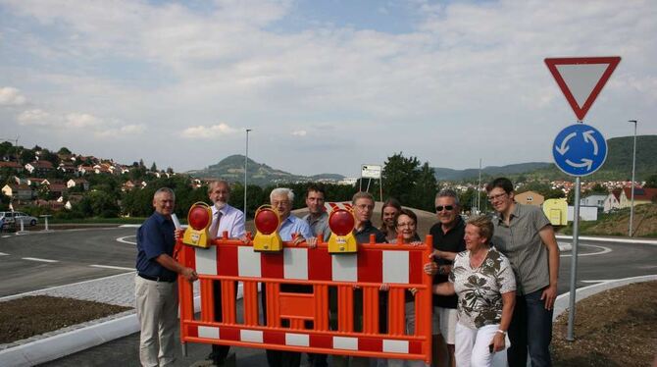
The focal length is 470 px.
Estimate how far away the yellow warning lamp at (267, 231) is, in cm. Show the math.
Edges: (267, 205), (267, 252)
Real size ≈ 34.6 cm
Size in pixels = 252 - 205 = 47 px
Depth = focal length * real size / size in pixels = 470 * 34.6 / 47 = 346.0 cm
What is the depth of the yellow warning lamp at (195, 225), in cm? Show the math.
Edges: (203, 202), (195, 246)
Real size ≈ 35.4 cm
Size in pixels = sqrt((203 - 195)^2 + (246 - 202)^2) = 45 px
Depth = focal length * real size / size in pixels = 470 * 35.4 / 45 = 369.7 cm
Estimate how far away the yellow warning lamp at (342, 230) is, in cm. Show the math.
Edges: (342, 208), (342, 253)
Real size ≈ 31.3 cm
Size in pixels = 253 - 208 = 45 px
Depth = focal length * real size / size in pixels = 470 * 31.3 / 45 = 326.9 cm
